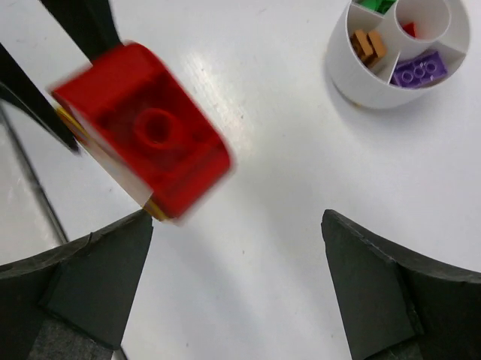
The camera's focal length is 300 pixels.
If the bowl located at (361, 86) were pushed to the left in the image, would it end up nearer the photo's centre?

yes

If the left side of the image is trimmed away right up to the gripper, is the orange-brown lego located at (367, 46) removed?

no

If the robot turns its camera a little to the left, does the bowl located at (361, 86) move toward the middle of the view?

no

